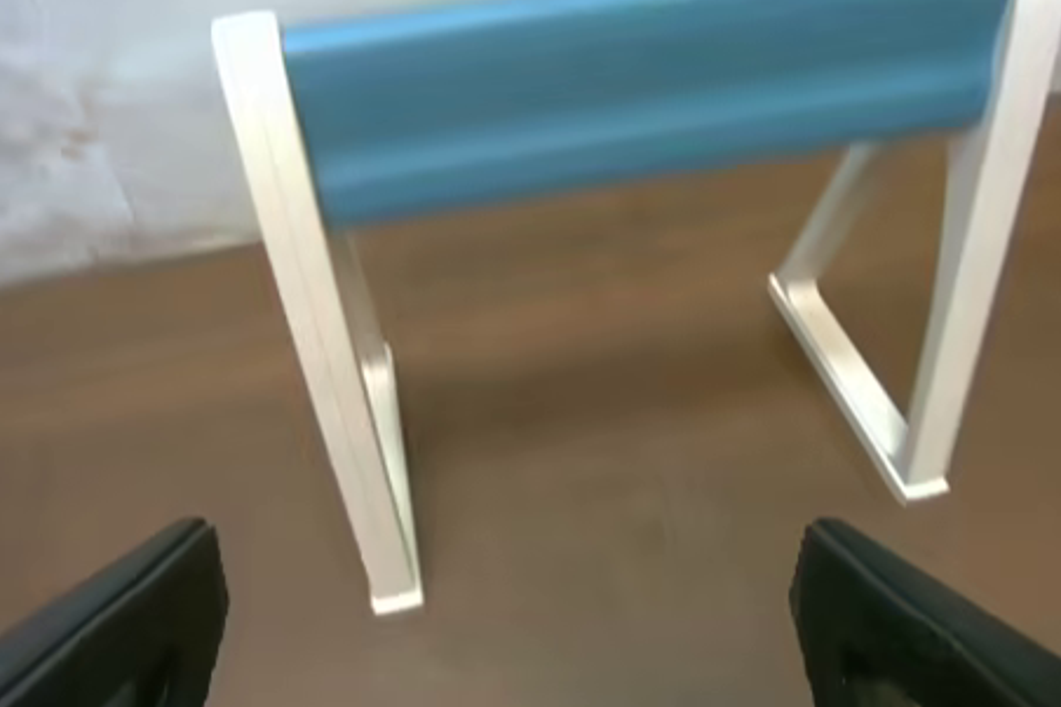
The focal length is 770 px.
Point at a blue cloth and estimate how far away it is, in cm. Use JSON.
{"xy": [477, 102], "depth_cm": 26.5}
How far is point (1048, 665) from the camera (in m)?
0.065
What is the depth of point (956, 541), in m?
0.398
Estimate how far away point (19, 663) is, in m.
0.066
